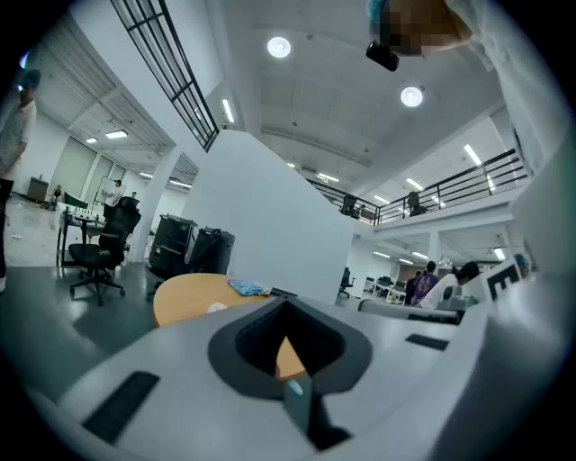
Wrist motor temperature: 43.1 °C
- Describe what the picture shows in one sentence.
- A wide-angle view from a gripper shows a bright, high-ceilinged workspace with office chairs, tables, several people and a railed upper level.
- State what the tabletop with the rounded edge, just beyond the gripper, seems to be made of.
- Wood or wood-effect board
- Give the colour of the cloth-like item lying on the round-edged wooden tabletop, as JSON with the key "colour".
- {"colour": "blue"}
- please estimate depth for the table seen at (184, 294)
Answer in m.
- 0.55 metres
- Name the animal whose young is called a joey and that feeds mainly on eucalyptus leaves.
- The koala
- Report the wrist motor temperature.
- The wrist motor temperature is 43.1 °C.
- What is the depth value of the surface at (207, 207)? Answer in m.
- 2.62 metres
